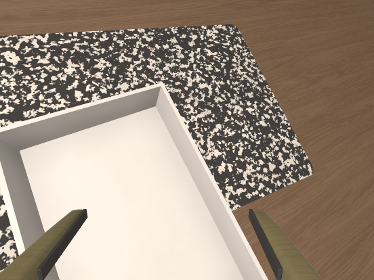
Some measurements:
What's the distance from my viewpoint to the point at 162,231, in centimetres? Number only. 23.6
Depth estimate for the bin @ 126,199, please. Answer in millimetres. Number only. 237
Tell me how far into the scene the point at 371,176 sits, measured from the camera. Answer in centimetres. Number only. 35.6
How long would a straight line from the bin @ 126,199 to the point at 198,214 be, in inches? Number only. 3.4
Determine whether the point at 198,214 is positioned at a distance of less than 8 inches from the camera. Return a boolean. False
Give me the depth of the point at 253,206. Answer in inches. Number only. 11.0
